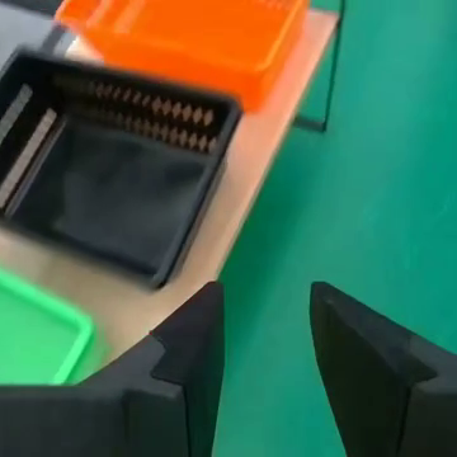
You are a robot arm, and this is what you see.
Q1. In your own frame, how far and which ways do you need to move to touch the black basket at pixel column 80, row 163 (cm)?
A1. left by 11.5 / up by 0.2 / forward by 19.4

